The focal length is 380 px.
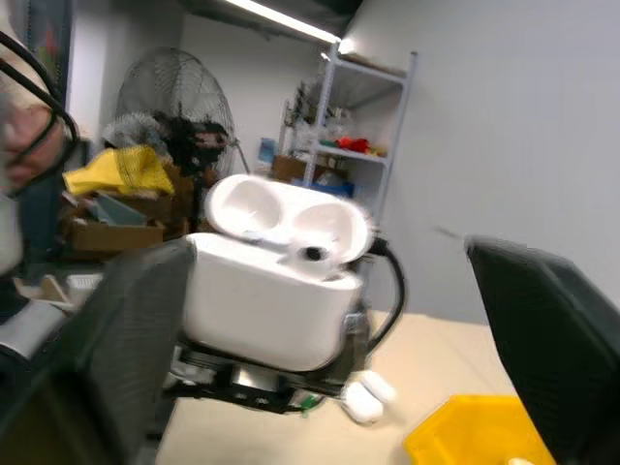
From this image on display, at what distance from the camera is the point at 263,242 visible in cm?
16.3

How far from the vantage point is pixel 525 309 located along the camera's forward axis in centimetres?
7.4

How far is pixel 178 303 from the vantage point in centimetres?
8.8

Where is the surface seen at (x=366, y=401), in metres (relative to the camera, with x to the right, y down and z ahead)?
(0.068, 0.185, 0.413)

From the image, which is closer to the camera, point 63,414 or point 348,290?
point 63,414

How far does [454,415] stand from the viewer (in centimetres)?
33.7

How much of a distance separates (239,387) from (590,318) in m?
0.156

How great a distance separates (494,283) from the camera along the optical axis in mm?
86

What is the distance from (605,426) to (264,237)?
0.414ft

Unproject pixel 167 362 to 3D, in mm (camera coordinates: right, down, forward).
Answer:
(-30, 29, 83)

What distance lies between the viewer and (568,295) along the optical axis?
64mm

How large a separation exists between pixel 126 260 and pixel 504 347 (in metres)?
0.081

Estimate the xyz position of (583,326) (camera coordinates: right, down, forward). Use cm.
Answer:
(4.5, 1.5, 6.0)

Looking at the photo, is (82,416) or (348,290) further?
(348,290)

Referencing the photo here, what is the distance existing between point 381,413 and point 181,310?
1.272 ft

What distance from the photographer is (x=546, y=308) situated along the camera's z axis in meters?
0.068

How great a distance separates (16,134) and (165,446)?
261 millimetres

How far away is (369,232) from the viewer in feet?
0.589

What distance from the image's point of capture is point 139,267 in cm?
7.2

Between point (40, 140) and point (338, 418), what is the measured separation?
1.204 feet
